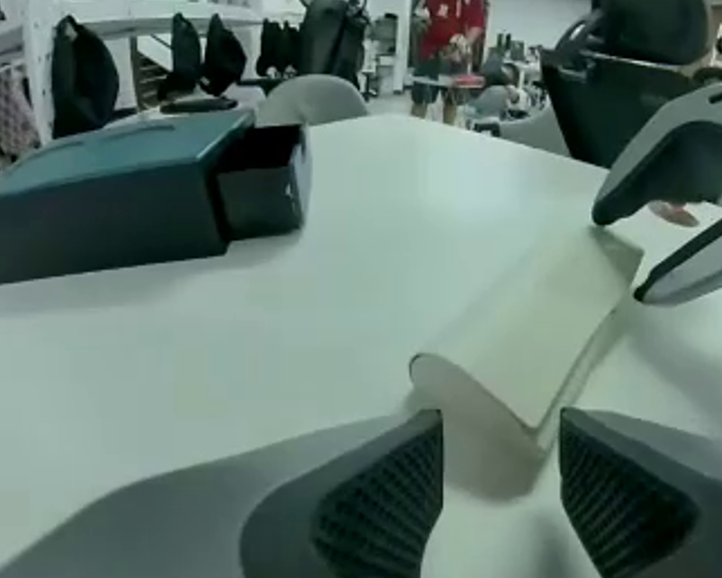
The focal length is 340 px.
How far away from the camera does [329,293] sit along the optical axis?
210 millimetres

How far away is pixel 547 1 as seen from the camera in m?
3.140

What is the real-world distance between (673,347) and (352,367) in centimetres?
17.6

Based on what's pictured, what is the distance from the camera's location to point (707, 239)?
0.339 ft

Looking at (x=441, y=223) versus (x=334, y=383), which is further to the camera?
(x=441, y=223)

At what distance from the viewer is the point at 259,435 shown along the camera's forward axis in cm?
14.6

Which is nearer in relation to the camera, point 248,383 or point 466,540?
point 466,540

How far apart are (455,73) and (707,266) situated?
2.303 m

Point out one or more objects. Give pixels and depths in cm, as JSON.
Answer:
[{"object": "case", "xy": [543, 324], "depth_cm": 12.8}]

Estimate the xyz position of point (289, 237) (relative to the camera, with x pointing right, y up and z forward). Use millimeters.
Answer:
(-53, 37, 261)

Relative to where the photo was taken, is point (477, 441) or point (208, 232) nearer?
point (477, 441)

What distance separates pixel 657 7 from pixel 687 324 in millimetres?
535

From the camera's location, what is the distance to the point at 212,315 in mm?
204

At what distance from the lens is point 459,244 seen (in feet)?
0.789

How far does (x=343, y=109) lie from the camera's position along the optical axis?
3.171 ft

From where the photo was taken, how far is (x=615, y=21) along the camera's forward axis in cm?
36.0

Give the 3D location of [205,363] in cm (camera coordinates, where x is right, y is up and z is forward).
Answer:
(-7.7, -3.7, 17.8)

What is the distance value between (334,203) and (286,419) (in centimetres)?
19.8
